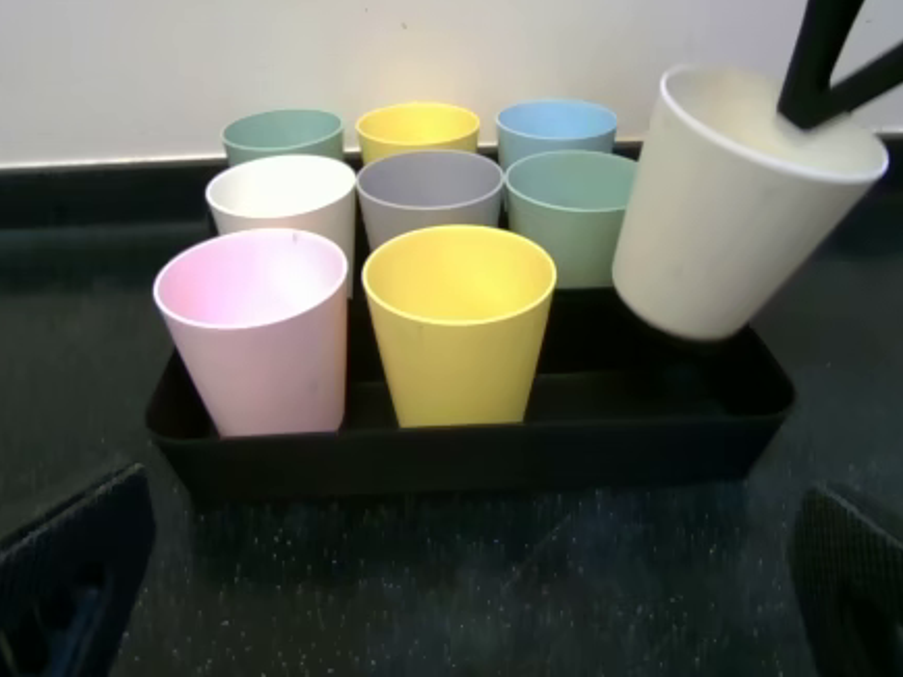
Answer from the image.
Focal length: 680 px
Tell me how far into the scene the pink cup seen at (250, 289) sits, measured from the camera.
It's about 29.6 centimetres away.
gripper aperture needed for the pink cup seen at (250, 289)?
Roughly 6.5 centimetres.
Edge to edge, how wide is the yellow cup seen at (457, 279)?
6.4 centimetres or so.
